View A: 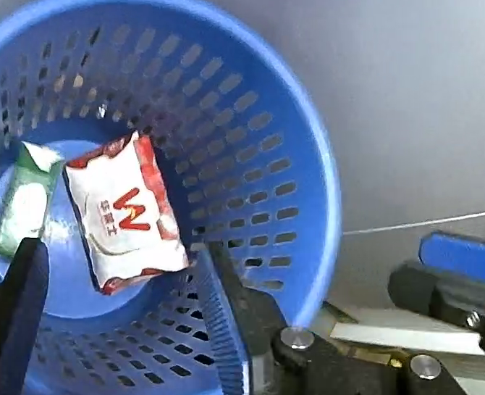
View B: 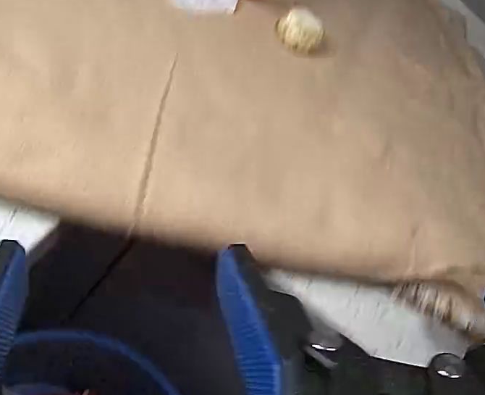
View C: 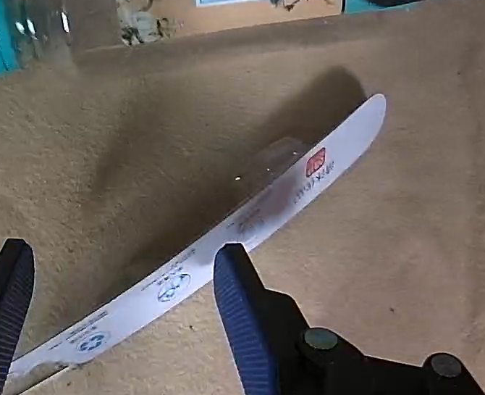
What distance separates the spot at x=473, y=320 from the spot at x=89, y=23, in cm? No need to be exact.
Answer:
19 cm
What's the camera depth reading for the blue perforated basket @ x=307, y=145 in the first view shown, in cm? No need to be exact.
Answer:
30 cm
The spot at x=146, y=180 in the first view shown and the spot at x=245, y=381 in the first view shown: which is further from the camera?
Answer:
the spot at x=146, y=180 in the first view shown
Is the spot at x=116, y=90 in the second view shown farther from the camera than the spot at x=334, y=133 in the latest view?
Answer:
yes
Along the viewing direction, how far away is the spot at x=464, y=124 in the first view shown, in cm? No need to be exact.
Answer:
31 cm
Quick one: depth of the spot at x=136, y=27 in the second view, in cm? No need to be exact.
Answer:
26 cm
